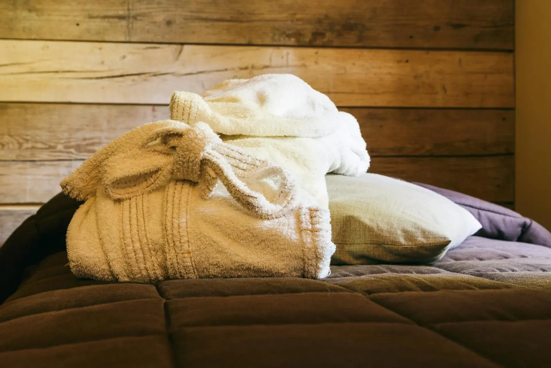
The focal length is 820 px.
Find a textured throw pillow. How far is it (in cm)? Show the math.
Position in the image: (393, 221)
Opposite edges: (331, 212), (477, 230)
Span in the image = sqrt((477 - 331)^2 + (230 - 212)^2) = 147 px
True span: about 22.0 cm
Depth = focal length * true span / span in the image = 820 * 22.0 / 147 = 122.7 cm
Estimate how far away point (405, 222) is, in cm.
121.0
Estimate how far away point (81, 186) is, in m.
1.14
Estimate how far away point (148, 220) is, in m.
1.08
